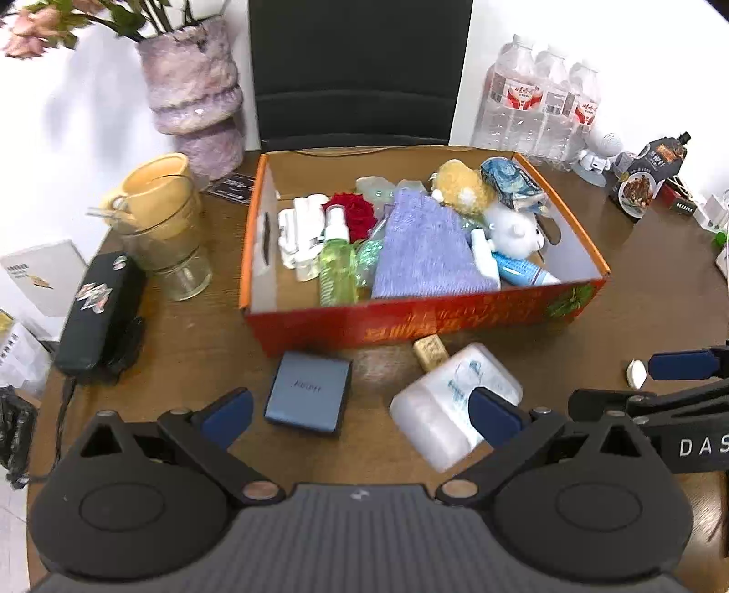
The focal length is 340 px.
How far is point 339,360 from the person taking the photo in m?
0.25

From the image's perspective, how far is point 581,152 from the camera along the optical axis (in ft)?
1.62

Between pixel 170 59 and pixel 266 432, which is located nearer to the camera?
pixel 266 432

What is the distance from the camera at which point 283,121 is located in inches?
14.72

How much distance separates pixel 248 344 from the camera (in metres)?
0.29

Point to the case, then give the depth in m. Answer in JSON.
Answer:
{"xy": [309, 393], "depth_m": 0.234}

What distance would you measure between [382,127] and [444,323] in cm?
27.4

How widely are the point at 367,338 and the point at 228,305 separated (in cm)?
14.2

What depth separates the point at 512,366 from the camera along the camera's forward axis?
0.932 feet

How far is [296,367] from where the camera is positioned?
245 millimetres

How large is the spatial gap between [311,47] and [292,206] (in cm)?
19.9

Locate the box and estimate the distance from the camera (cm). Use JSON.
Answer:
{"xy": [424, 319], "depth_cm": 26.4}

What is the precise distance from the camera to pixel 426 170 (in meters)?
0.40

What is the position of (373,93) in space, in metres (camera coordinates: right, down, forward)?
(0.012, -0.258, 0.355)

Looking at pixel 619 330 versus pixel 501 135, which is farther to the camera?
pixel 501 135

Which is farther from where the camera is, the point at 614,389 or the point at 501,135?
the point at 501,135

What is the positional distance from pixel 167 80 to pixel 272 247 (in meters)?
0.26

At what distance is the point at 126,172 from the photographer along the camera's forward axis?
1.629ft

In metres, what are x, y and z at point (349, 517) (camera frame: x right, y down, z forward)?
(-0.002, 0.037, 0.052)
